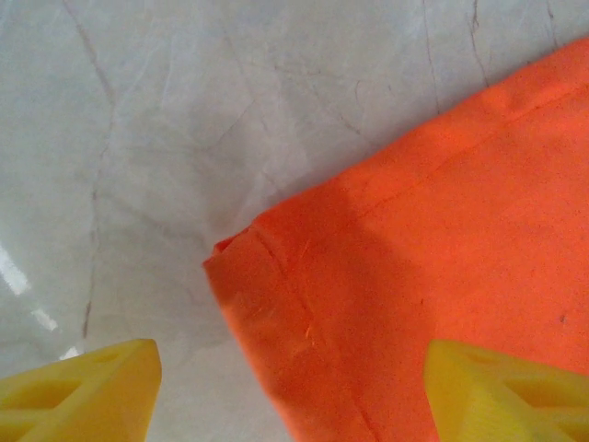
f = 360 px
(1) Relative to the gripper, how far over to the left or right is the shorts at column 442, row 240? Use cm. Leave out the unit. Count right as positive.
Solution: +5.1
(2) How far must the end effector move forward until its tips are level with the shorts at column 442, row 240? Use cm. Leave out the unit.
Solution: 3.8
